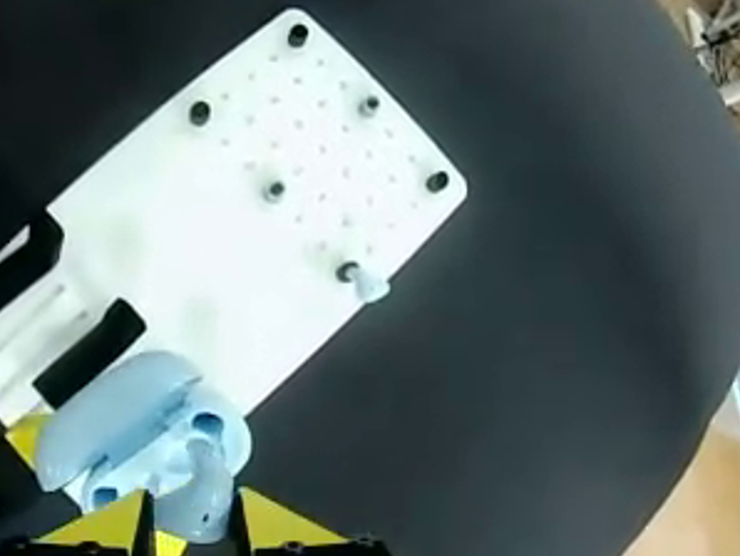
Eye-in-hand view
**Checking: how far is the spot at [420, 28] from my camera right now? (Unit: cm) A rough figure will do. Just the number.**
34

**Camera distance of the spot at [475, 477]? (Unit: cm) A rough figure will do. Just the number.**
33

**Going by depth from the camera, is the spot at [249, 274] the nearer one relative to the spot at [532, 522]?**
Yep.

**what is the distance from camera to the spot at [512, 522] minus the distance to the spot at [70, 348]
(Unit: cm) A rough figure will do. Just the number.**
11

**Estimate the real-world distance between the spot at [512, 522] and the spot at [475, 477]. (Unit: cm) A rough figure will do. Just the number.**
5

**distance from camera to the spot at [189, 433]? (Unit: cm) A rough figure will do. Just the number.**
12

**dist the spot at [189, 433] to the spot at [420, 28]? (Unit: cm) A rough figure will do. Just the number.**
32

**How long would a straight line from the spot at [70, 348] to the spot at [532, 522] be? (Unit: cm) A rough figure will do. Just the number.**
33

